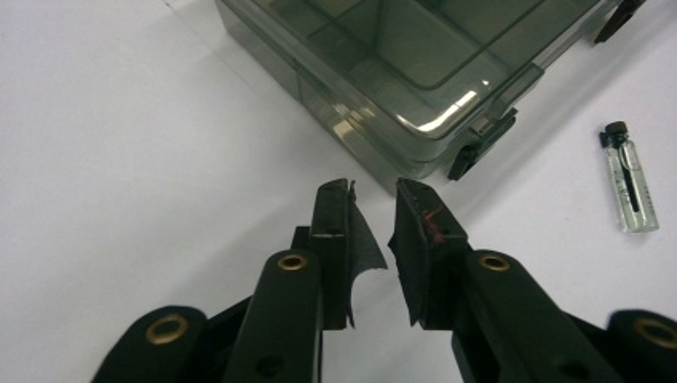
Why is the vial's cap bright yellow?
It isn't; the cap is black.

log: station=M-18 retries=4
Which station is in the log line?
M-18

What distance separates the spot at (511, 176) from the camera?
approximately 6.2 inches

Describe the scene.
Two black gripper jaws reach in from the bottom over a white surface. Beyond them is a translucent grey plastic case with dark latches, and a small clear glass vial with a black cap lies to the right.

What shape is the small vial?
A thin cylinder

